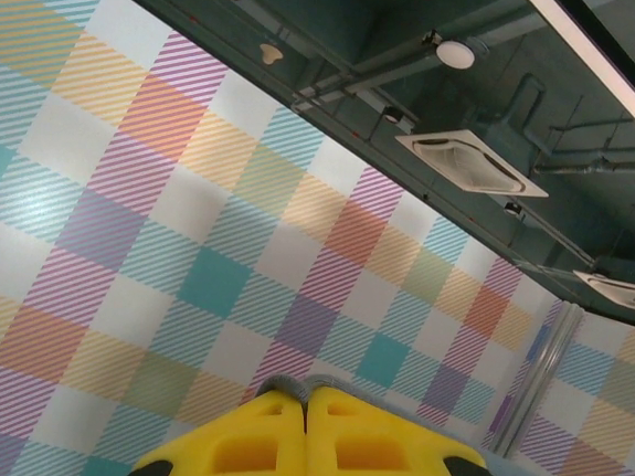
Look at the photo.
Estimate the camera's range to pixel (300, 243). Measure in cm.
69.7 cm.
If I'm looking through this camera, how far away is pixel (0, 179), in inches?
20.6 in.
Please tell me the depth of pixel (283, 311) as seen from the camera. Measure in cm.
70.3 cm.
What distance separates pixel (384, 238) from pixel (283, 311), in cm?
21.7 cm.
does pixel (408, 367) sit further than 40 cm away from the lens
Yes.
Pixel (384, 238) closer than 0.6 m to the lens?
No.
